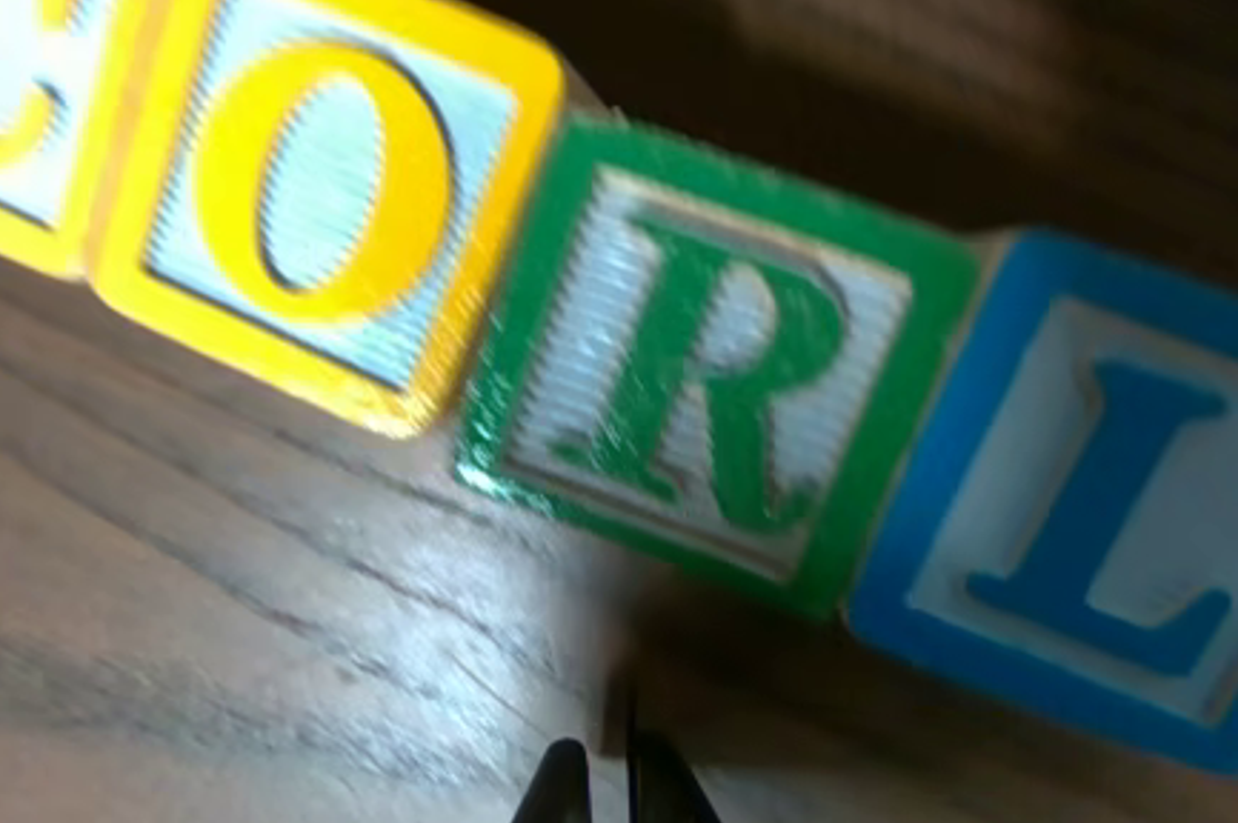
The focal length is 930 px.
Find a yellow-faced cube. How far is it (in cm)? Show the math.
Location: (341, 135)
Edge pixels: (140, 110), (502, 250)
Size in pixels = sqrt((502 - 140)**2 + (250 - 110)**2) = 388 px
Physical size ~ 2.9 cm
Distance from the camera = focal length * physical size / size in pixels = 930 * 2.9 / 388 = 7.0 cm
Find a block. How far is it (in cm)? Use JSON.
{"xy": [1185, 450], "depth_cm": 6.1}
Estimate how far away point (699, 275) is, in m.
0.064
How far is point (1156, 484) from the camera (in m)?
0.061
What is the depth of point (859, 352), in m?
0.063
